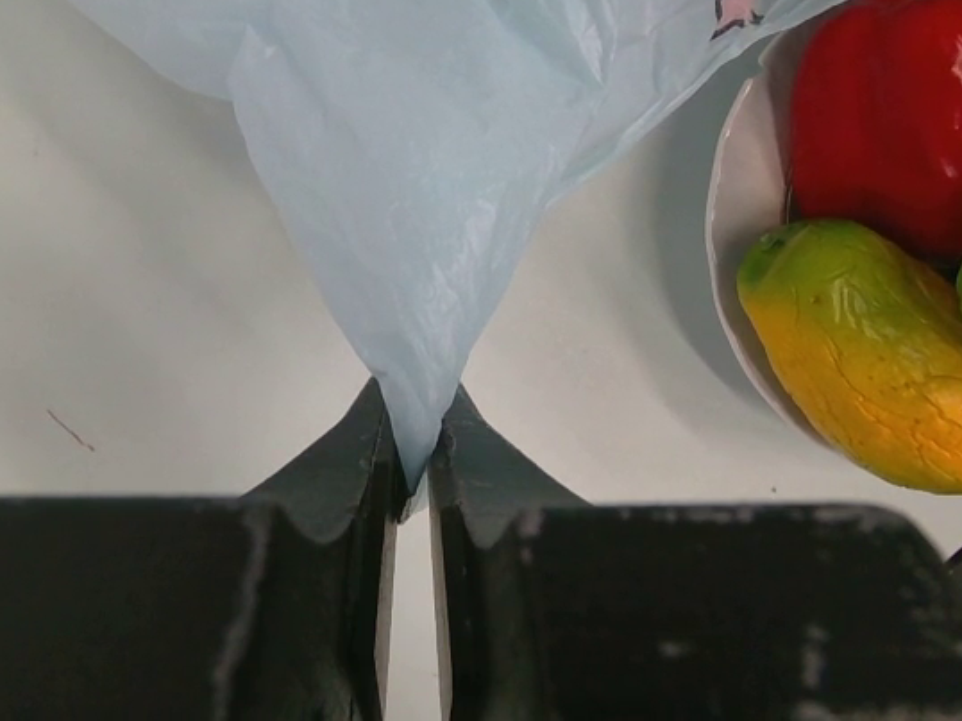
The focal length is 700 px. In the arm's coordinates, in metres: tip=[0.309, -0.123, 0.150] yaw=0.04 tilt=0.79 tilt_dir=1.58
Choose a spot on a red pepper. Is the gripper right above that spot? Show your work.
Red pepper: at (889, 93)
Spot straight below the gripper: (408, 309)
Offset right in the image ≈ 0.144 m
Offset up in the image ≈ 0.071 m
Image right, in the arm's axes = (cos(yaw), sin(yaw)) = (cos(0.04), sin(0.04)) = (0.999, 0.040)
Image up, in the arm's axes = (-sin(yaw), cos(yaw)) = (-0.040, 0.999)
Move = offset right × image right + offset up × image up = 0.144 × (0.999, 0.040) + 0.071 × (-0.040, 0.999) = (0.141, 0.077) m
Target = tip + move = (0.309, -0.123) + (0.141, 0.077) = (0.450, -0.046) m
Length of the move = √(0.141² + 0.077²) = 0.161 m
Lined up (within 0.02 m)? 0.161 ≥ 0.02, so no
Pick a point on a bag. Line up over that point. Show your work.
Bag: at (437, 40)
Spot straight below the gripper: (408, 309)
Offset right in the image ≈ 0.008 m
Offset up in the image ≈ 0.082 m
Image right, in the arm's axes = (cos(yaw), sin(yaw)) = (cos(0.04), sin(0.04)) = (0.999, 0.040)
Image up, in the arm's axes = (-sin(yaw), cos(yaw)) = (-0.040, 0.999)
Move = offset right × image right + offset up × image up = 0.008 × (0.999, 0.040) + 0.082 × (-0.040, 0.999) = (0.005, 0.082) m
Target = tip + move = (0.309, -0.123) + (0.005, 0.082) = (0.314, -0.041) m
Length of the move = √(0.005² + 0.082²) = 0.082 m
Lined up before the move (within 0.02 m)? 0.082 ≥ 0.02, so no
